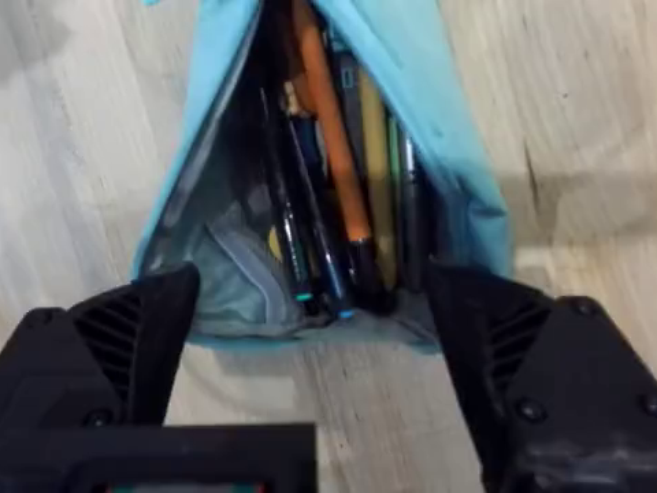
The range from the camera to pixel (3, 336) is 30 cm.
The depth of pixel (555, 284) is 25 cm.
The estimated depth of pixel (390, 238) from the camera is 23 cm.
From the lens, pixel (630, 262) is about 24 cm away.
